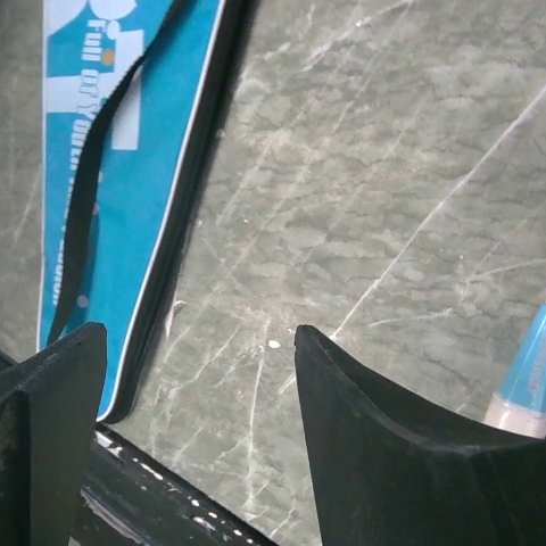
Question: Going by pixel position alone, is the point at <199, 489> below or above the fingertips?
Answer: The point at <199, 489> appears below the fingertips in the 2D image.

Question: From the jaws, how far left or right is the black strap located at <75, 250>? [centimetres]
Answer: Maybe 10.6 cm left.

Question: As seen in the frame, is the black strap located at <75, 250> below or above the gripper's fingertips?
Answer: The black strap located at <75, 250> appears above the gripper's fingertips in the frame.

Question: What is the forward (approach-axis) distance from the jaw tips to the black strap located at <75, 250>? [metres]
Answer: 0.179 m along the approach axis.

